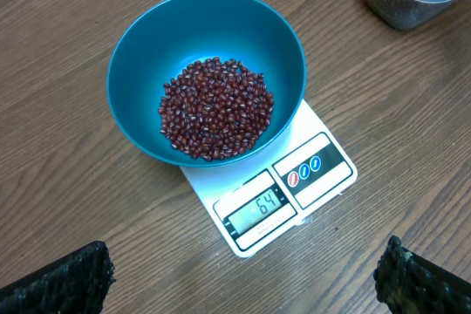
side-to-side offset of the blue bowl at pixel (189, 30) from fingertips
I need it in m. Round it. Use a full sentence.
In the left-right direction, the blue bowl is displaced from the claw by 0.06m to the left.
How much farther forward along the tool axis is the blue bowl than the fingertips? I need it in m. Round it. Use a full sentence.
Measured along the approach axis, the fingertips are short of the blue bowl by 0.24m.
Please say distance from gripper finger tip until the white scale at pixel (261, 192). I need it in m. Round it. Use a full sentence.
The Euclidean distance from the gripper fingertips to the white scale is 0.20m.
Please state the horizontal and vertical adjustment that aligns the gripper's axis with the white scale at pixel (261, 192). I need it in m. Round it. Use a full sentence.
The alignment correction needed for the white scale at pixel (261, 192) in the tool frame is 0.01m to the right and 0.09m down.
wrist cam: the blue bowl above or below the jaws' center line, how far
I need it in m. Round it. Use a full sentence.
Relative to where the jaws point in the wrist view, the blue bowl is 0.06m up.
